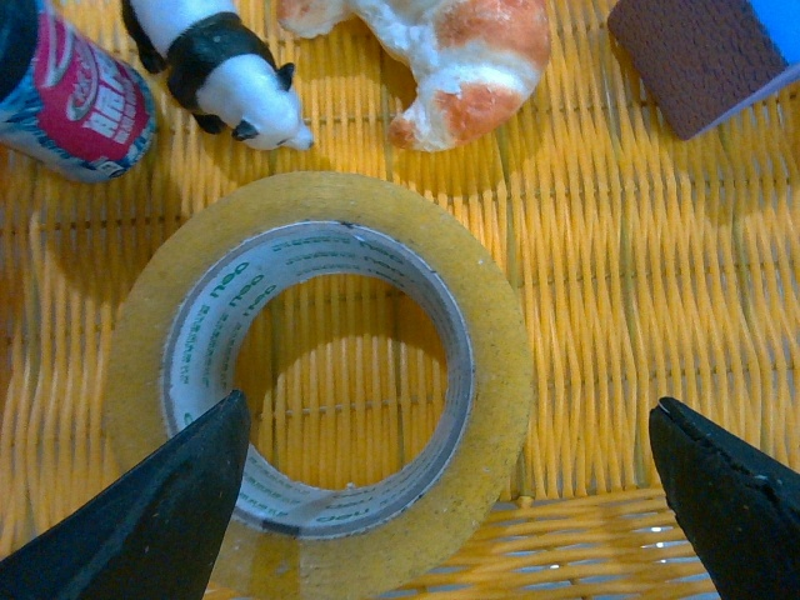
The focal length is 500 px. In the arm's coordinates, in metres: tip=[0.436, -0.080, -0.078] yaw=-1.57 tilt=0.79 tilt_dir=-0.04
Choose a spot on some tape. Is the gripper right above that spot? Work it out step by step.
Tape: pixel (500, 376)
Where the gripper would land: (408, 422)
Offset right in the picture ≈ 0.018 m
Offset up in the picture ≈ 0.010 m
Picture right, in the arm's axes = (cos(yaw), sin(yaw)) = (cos(-1.57), sin(-1.57)) = (0.001, -1.000)
Picture up, in the arm's axes = (-sin(yaw), cos(yaw)) = (1.000, 0.001)
Move = offset right * picture right + offset up * picture up = 0.018 * (0.001, -1.000) + 0.010 * (1.000, 0.001) = (0.010, -0.018) m
New position = tip + move = (0.436, -0.080) + (0.010, -0.018) = (0.446, -0.098) m
Distance to move = sqrt(0.010^2 + (-0.018)^2) = 0.021 m
Lined up (within 0.02 m)? 0.021 >= 0.02, so no
